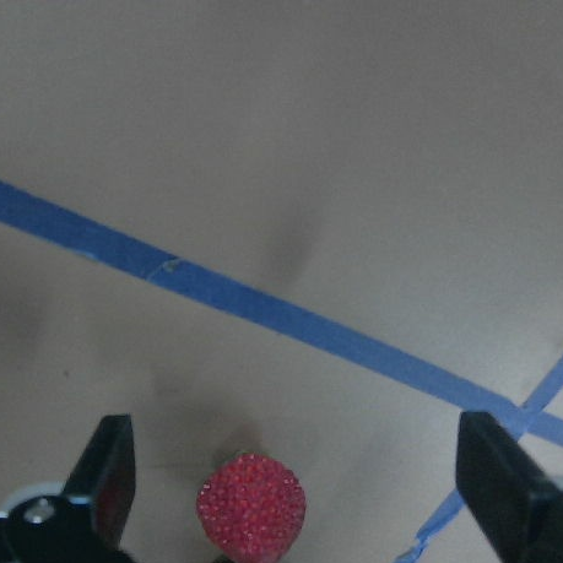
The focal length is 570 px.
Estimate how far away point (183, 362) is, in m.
0.17
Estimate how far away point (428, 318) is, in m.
0.18
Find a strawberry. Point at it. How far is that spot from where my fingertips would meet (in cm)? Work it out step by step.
Where the fingertips would meet: at (294, 431), depth ≈ 15.9 cm
Strawberry: at (252, 502), depth ≈ 16.3 cm
Forward = object depth − fingertip depth = 16.3 − 15.9 = 0.4 cm
Right of the fingertips ≈ -1.2 cm
Down from the fingertips ≈ 2.1 cm
Total distance = √(forward² + right² + down²) = √(0.4² + (-1.2)² + 2.1²) = 2.5 cm
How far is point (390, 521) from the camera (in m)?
0.21
